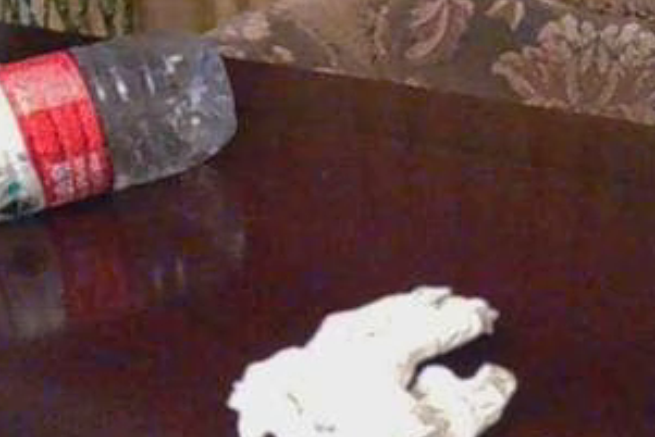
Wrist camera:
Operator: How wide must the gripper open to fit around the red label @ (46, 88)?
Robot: 2.9 cm
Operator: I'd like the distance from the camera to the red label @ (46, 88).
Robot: 33.9 cm
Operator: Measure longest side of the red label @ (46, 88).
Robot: 6.0 cm
